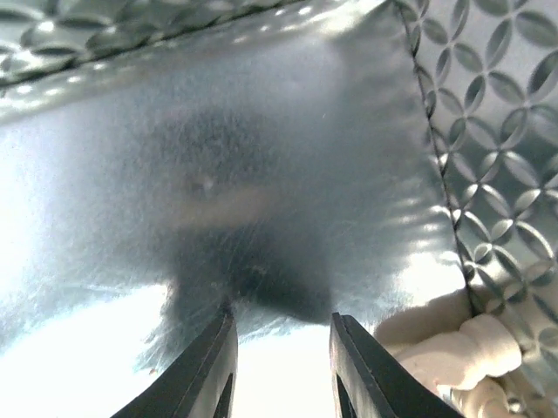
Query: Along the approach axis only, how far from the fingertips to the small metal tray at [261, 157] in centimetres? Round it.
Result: 2 cm
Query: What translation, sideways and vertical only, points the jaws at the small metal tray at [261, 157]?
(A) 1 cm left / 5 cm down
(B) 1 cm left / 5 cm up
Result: B
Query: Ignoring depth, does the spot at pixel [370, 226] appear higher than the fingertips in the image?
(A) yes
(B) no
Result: A
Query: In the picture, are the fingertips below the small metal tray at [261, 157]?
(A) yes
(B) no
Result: A
